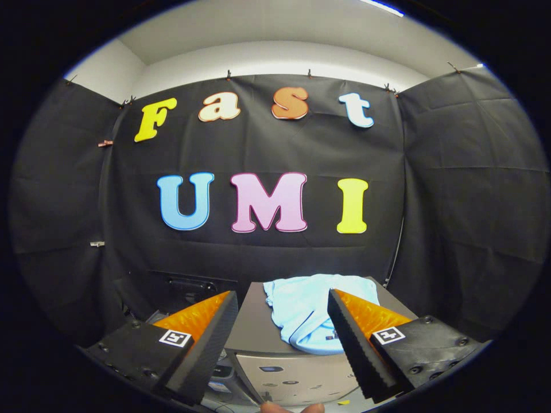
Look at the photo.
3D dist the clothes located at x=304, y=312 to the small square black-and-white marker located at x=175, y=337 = 318 mm.
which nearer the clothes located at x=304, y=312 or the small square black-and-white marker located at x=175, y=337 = The small square black-and-white marker.
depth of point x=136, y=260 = 813 mm.
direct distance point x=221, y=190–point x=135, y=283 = 869 mm.
